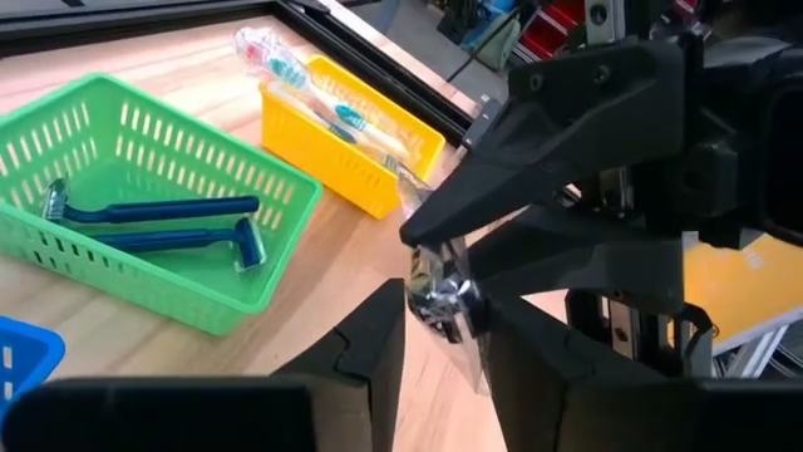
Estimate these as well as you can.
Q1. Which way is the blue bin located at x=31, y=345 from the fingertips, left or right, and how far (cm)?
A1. Left by 15 centimetres

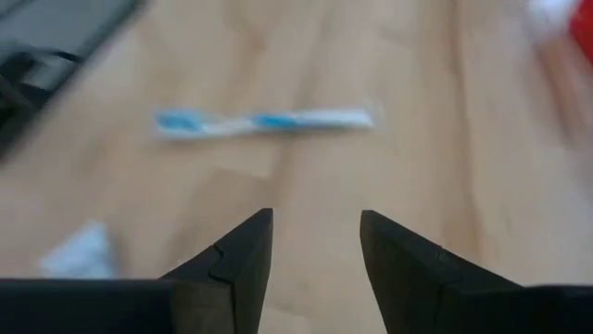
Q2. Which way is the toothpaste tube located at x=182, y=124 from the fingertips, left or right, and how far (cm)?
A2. Left by 9 centimetres

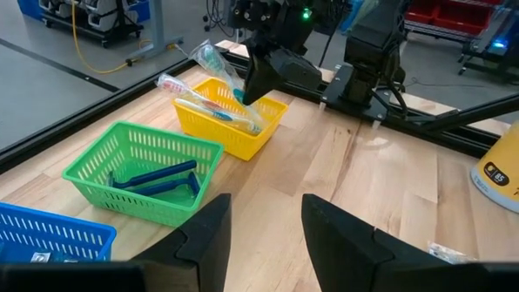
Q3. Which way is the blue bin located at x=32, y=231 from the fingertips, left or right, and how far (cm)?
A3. Left by 21 centimetres

